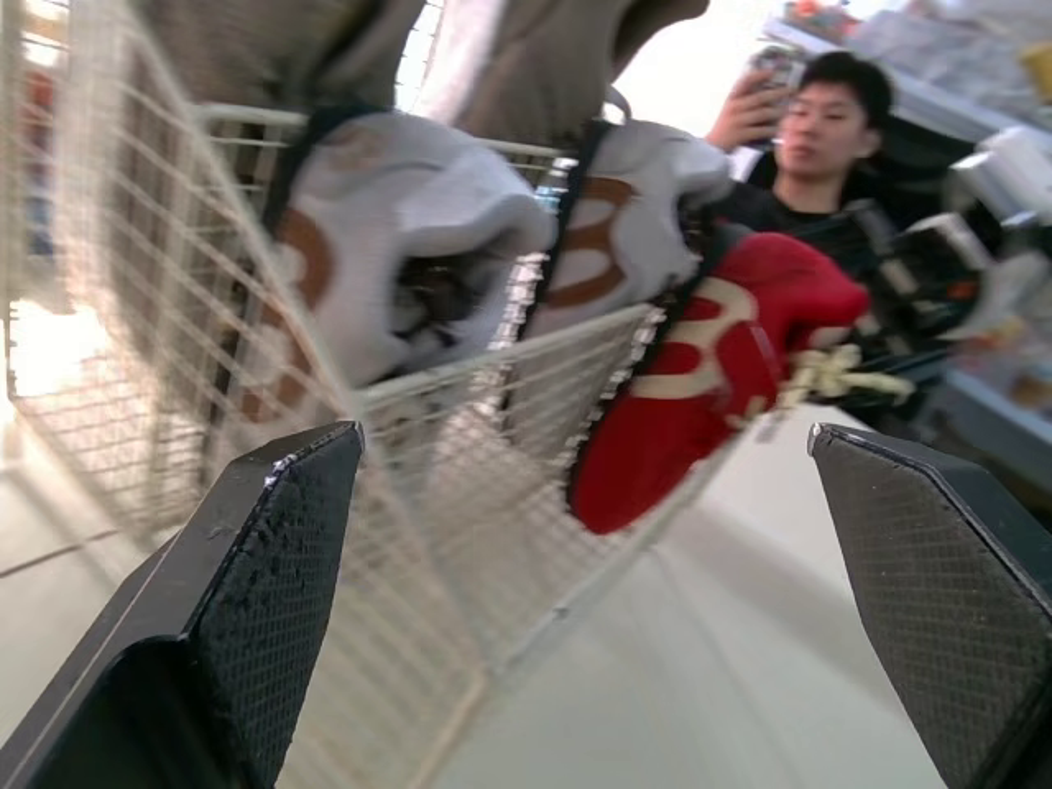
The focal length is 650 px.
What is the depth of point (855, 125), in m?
1.017
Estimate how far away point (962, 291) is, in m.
0.318
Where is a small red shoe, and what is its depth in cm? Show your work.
Pixel: (714, 373)
Edges: (570, 509), (821, 253)
Size in the image = √((821 − 570)² + (509 − 253)²) = 359 px
Actual size ≈ 16.1 cm
Distance = focal length × actual size / size in the image = 650 × 16.1 / 359 = 29.2 cm
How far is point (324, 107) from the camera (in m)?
0.181
